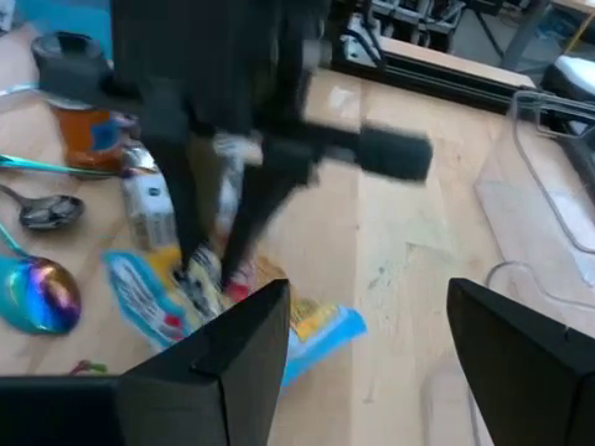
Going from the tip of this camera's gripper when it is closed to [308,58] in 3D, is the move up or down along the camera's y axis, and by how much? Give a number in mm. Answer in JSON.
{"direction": "up", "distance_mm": 90}

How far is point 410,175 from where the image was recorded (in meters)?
0.164

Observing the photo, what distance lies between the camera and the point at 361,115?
50.0 centimetres

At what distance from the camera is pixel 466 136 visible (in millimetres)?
512

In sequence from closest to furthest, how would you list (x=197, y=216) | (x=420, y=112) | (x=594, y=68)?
(x=197, y=216) < (x=420, y=112) < (x=594, y=68)

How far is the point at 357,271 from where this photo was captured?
329 millimetres

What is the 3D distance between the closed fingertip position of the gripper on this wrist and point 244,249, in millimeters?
102

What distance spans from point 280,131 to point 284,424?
0.567 feet

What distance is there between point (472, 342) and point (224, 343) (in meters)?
0.055

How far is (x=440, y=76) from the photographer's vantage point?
0.591 metres

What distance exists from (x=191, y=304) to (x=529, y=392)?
173mm

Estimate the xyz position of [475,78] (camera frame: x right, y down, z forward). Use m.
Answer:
(0.276, -0.224, 0.599)

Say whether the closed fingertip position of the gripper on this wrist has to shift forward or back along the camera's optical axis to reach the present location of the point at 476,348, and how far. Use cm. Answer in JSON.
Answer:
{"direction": "back", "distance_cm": 2.2}

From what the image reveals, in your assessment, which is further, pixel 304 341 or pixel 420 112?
pixel 420 112

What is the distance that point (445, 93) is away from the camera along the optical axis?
56.9cm

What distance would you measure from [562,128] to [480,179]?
0.237 metres

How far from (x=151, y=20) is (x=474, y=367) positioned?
0.142 metres

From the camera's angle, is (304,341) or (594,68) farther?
(594,68)

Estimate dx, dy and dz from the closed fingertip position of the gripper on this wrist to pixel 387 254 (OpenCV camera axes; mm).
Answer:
(60, 9, 240)

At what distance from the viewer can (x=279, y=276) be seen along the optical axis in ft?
1.001

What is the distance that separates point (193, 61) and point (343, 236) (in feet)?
0.784

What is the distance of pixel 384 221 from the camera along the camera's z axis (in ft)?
1.234

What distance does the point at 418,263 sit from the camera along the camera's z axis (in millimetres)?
346

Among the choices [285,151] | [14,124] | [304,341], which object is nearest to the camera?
[285,151]

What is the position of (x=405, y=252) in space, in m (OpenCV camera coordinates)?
(0.098, 0.026, 0.353)

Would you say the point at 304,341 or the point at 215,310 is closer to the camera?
the point at 215,310

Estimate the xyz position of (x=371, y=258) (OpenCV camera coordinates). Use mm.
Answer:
(64, 30, 341)
